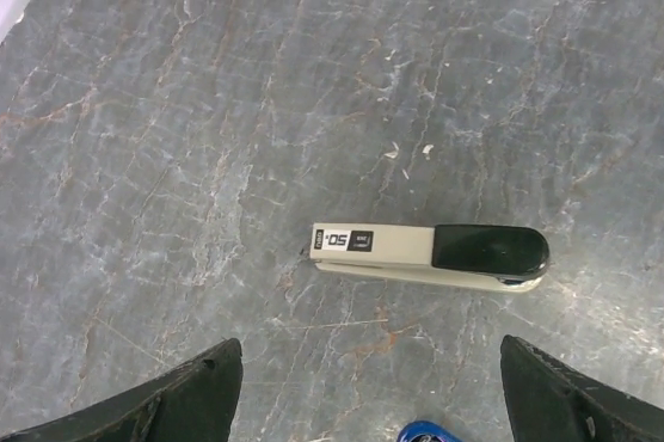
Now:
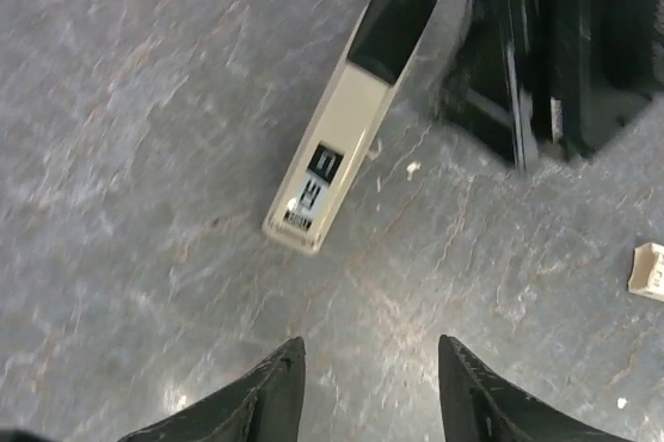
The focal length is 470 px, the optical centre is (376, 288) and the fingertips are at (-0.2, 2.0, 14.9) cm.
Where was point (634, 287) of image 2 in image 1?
out of view
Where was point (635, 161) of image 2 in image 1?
[639, 41]
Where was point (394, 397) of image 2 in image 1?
[480, 331]
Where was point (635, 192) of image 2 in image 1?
[650, 69]
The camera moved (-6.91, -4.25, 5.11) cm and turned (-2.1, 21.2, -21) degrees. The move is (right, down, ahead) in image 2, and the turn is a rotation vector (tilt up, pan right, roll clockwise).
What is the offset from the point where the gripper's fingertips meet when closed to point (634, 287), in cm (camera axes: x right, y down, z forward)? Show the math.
In image 1: out of view, so can't triangulate
Depth by eye: about 30.1 cm
Right of the camera: about 16.7 cm
Down from the camera: about 0.0 cm
Offset = (right, down, depth) - fingertips = (16.7, 0.0, 30.1) - (-0.2, 2.0, 14.9) = (16.9, -2.0, 15.2) cm
Between the fingers? no
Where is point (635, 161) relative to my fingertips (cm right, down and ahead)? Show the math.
In image 1: (639, 41)
Lens distortion: small
Without the rotation = (639, 41) rotated by (2.1, -21.2, 21) degrees = (509, 125)
Parallax in x = 509 - 635 = -126 px
Pixels from centre = 509 - 376 = 133 px
Depth = (focal length * move right - pixels from centre * move ahead) / parallax = (470 * (-6.91) - 133 * 5.11) / (-126) = (-3247.7 - 679.63) / (-126) = -3927.33 / (-126) = 31.2 cm
Right of the camera: about 17.5 cm
Down from the camera: about -8.5 cm
Offset = (right, down, depth) - fingertips = (17.5, -8.5, 31.2) - (-0.2, 2.0, 14.9) = (17.7, -10.5, 16.3) cm
Between the fingers? no
